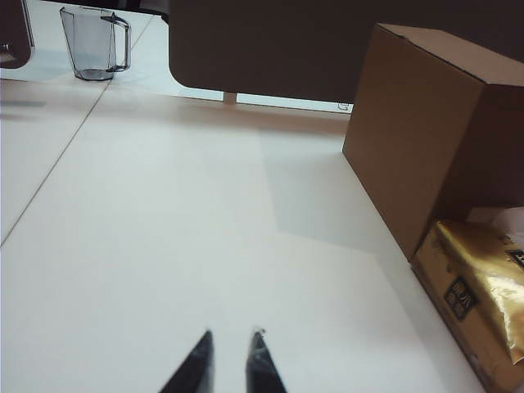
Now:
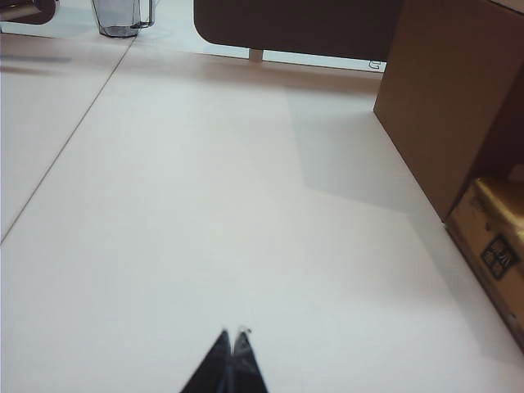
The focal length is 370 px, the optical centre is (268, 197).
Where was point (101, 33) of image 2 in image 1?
[76, 76]
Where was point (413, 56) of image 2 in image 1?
[376, 104]
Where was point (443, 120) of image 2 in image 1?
[404, 165]
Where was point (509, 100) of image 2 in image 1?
[461, 150]
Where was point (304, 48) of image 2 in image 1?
[275, 92]
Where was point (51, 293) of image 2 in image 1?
[19, 351]
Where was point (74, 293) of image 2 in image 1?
[43, 350]
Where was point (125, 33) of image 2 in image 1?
[101, 76]
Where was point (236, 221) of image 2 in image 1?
[209, 267]
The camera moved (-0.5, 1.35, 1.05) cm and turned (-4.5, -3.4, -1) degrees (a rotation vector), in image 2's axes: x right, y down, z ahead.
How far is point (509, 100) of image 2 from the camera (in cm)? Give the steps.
Same point in image 1: (461, 150)
Lens distortion: small
Corrected for the turn = (461, 150) rotated by (4.5, 3.4, 1) degrees = (494, 122)
Shift in y = 122 - 100 = 22 px
Pixels from centre = 122 - 197 = -75 px
Depth = (focal length * move down - pixels from centre * move ahead) / shift = (370 * 1.35 - (-75) * 1.05) / 22 = (499.5 - (-78.75)) / 22 = 578.25 / 22 = 26.3 cm
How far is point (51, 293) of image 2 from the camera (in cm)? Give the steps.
Same point in image 1: (19, 351)
Lens distortion: small
Corrected for the turn = (19, 351) rotated by (4.5, 3.4, 1) degrees = (54, 309)
Shift in y = 309 - 293 = 16 px
Pixels from centre = 309 - 197 = 112 px
Depth = (focal length * move down - pixels from centre * move ahead) / shift = (370 * 1.35 - 112 * 1.05) / 16 = (499.5 - 117.6) / 16 = 381.9 / 16 = 23.9 cm
